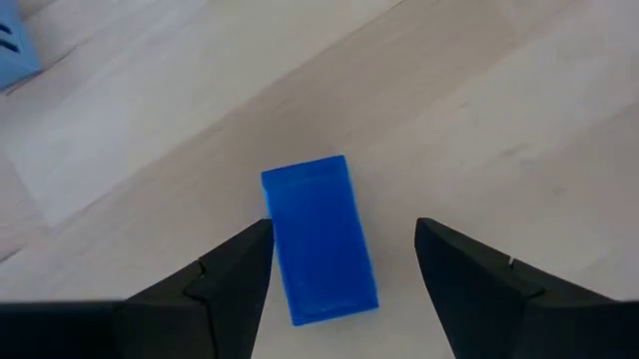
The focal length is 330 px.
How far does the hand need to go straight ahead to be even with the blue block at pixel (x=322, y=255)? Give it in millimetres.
13 millimetres.
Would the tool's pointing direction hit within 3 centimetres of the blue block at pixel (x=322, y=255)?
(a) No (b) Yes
b
